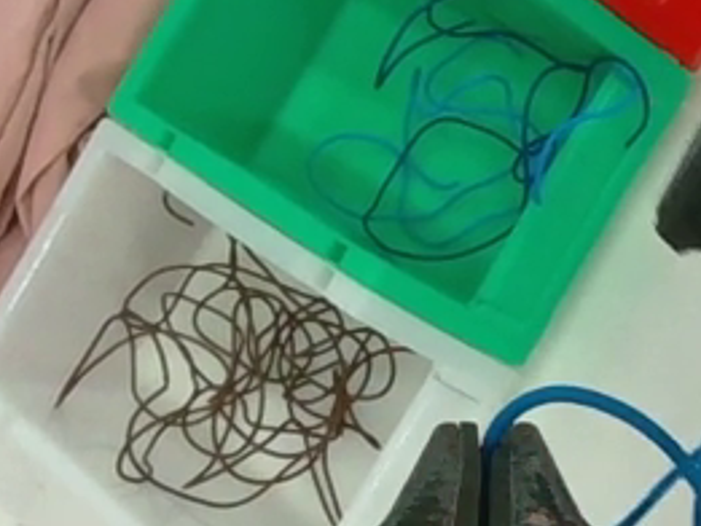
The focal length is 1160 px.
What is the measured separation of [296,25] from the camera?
1.629ft

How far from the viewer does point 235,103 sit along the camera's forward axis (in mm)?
492

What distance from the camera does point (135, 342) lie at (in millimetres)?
503

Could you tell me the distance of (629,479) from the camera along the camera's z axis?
15.88 inches

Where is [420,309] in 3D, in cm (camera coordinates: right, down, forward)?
(2.4, 1.6, 38.9)

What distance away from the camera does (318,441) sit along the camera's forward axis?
45.7 cm

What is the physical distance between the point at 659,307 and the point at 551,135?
74mm

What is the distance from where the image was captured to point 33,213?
51.5 centimetres

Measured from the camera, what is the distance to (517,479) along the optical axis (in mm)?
116

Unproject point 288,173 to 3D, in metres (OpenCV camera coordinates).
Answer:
(-0.024, -0.038, 0.501)

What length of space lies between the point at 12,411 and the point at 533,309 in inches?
7.88

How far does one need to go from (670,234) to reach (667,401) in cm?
25.0

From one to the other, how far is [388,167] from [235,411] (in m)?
0.12

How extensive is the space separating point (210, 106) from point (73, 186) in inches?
2.50

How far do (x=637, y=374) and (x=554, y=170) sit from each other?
0.267 ft

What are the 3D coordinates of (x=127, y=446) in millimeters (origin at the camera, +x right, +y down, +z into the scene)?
(-78, 66, 427)

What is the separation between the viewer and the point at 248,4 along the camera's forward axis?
47.1cm

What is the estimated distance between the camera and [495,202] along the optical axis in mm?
449
